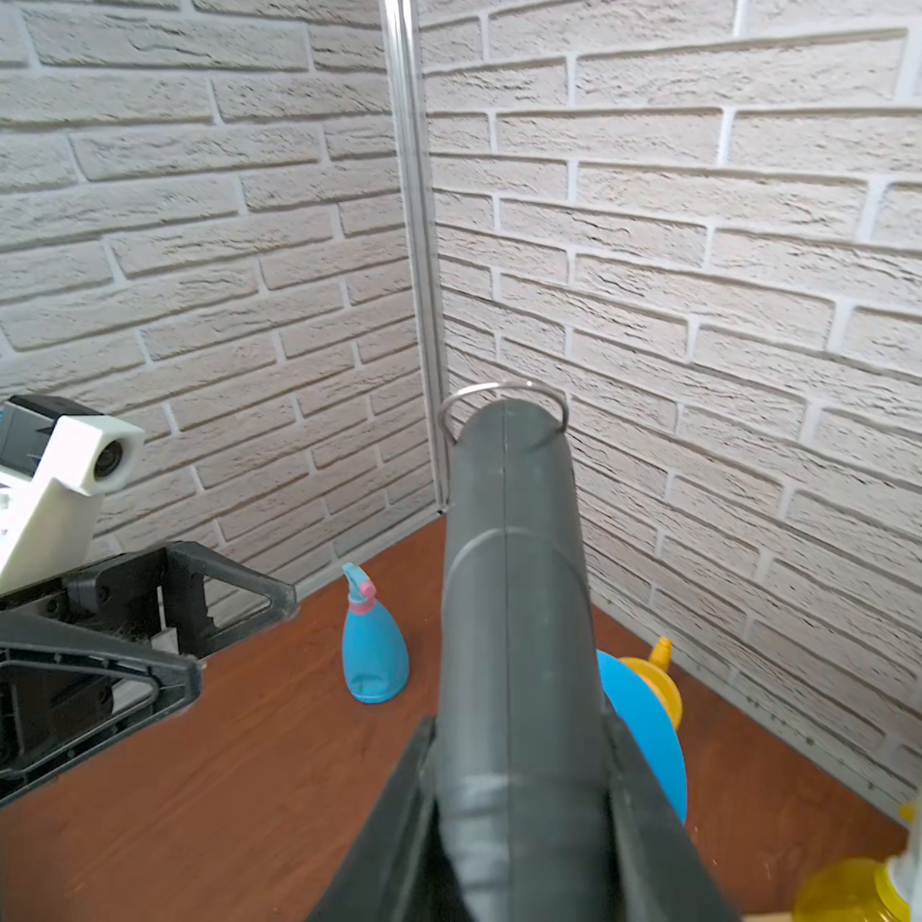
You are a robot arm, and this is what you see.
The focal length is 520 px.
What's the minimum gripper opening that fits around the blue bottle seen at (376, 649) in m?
0.071 m.
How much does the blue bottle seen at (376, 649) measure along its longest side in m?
0.150 m.
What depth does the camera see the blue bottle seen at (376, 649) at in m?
0.653 m.
